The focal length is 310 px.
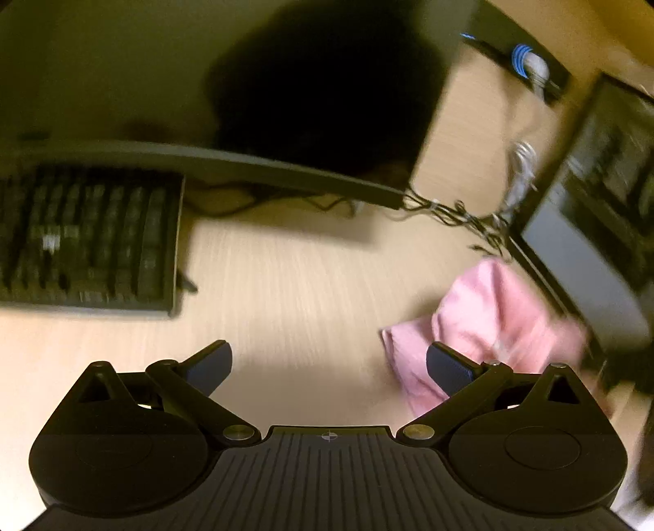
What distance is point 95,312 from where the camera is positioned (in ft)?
0.568

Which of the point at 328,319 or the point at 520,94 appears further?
the point at 520,94

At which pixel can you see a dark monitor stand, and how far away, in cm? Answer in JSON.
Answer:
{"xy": [245, 167], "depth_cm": 21.4}

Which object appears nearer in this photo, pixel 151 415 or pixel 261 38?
pixel 151 415

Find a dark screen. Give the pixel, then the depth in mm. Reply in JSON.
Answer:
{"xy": [589, 253], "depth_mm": 368}

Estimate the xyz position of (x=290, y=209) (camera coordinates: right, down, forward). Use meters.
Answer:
(-0.051, -0.074, 0.378)

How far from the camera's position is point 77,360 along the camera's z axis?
146 mm

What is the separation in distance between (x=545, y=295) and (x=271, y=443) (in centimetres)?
54.2

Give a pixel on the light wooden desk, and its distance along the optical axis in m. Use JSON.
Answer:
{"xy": [285, 286], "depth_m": 0.272}

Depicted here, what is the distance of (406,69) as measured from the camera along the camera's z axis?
0.196m

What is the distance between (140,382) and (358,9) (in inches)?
9.82

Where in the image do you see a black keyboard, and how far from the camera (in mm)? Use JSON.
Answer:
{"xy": [85, 236], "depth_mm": 179}

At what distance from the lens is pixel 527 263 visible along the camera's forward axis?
49.3 cm

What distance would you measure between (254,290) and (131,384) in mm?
181

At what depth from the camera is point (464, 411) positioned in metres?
0.067

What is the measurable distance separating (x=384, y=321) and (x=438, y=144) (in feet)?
1.092

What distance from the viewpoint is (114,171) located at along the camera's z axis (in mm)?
215

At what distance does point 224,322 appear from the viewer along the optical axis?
8.71 inches

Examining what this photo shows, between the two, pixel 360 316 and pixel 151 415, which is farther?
pixel 360 316

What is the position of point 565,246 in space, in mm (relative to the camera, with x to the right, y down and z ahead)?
(403, -39, 416)

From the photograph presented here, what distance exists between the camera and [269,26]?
157 mm

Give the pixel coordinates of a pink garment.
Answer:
(487, 326)
